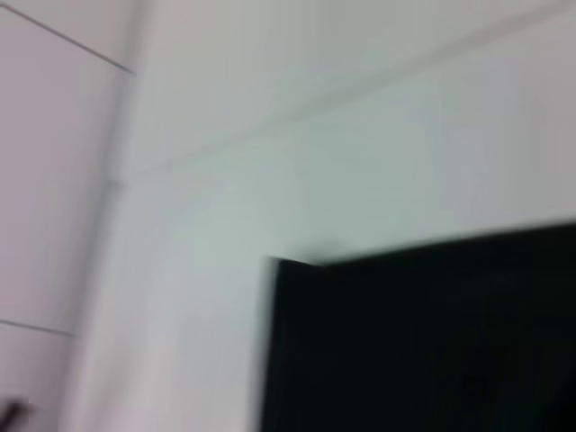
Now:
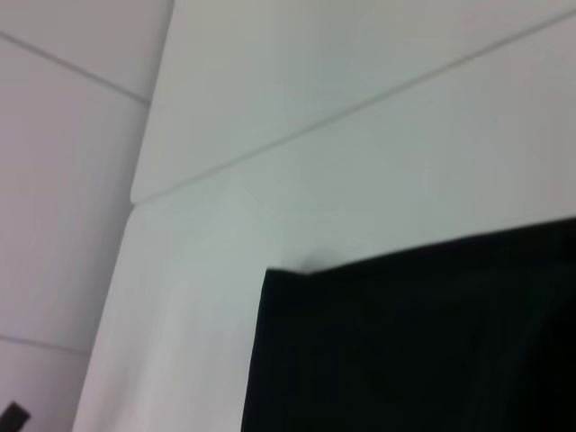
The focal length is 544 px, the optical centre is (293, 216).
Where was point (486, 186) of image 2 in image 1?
[491, 172]
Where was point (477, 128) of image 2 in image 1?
[482, 111]
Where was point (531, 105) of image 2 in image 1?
[541, 89]
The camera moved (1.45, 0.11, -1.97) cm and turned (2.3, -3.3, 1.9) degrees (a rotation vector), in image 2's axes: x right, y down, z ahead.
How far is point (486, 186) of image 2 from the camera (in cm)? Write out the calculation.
Same point in image 1: (491, 172)
Lens distortion: small
With the camera's turn undone = (491, 172) rotated by (-2.3, 3.3, -1.9) degrees = (525, 186)
Disparity in x = 525 − 486 = 39 px
Pixels from centre = 525 − 293 = 232 px
Depth = (focal length × move right − pixels from centre × move ahead) / disparity = (544 × 1.45 − 232 × (-1.97)) / 39 = (788.8 − (-457.04)) / 39 = 1245.84 / 39 = 31.9 cm
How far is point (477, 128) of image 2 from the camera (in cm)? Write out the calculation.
Same point in image 1: (482, 111)
Lens distortion: small
With the camera's turn undone = (482, 111) rotated by (-2.3, 3.3, -1.9) degrees = (513, 125)
Disparity in x = 513 − 477 = 36 px
Pixels from centre = 513 − 293 = 220 px
Depth = (focal length × move right − pixels from centre × move ahead) / disparity = (544 × 1.45 − 220 × (-1.97)) / 36 = (788.8 − (-433.4)) / 36 = 1222.2 / 36 = 34.0 cm
